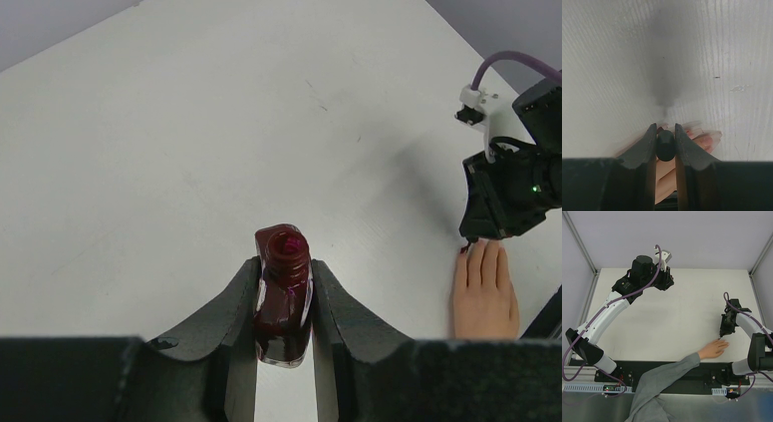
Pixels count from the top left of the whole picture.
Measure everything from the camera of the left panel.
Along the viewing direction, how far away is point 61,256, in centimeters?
44.7 centimeters.
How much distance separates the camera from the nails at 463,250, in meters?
0.528 meters.
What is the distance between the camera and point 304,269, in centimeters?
12.0 centimeters.
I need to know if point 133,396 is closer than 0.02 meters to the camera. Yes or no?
No.
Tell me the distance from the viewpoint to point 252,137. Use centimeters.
52.8 centimeters.
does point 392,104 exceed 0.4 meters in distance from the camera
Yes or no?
Yes.
